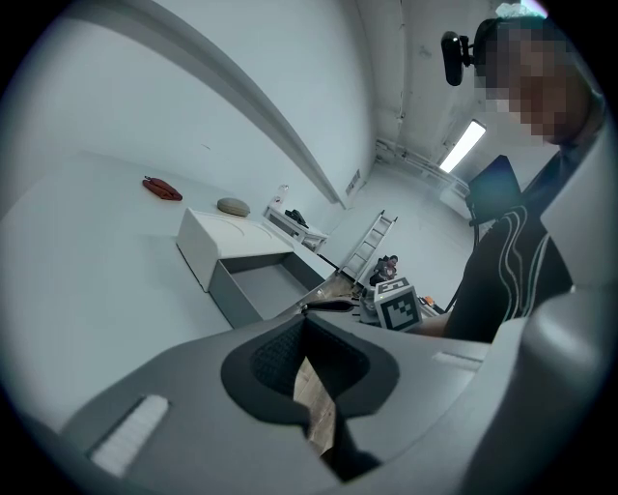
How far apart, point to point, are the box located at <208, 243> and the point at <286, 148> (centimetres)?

About 143.0 centimetres.

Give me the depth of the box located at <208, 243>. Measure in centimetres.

17.9 centimetres.

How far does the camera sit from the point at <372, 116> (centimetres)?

The camera is 180.2 centimetres from the point at <372, 116>.

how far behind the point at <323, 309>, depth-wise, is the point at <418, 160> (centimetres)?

212.4 centimetres, approximately.

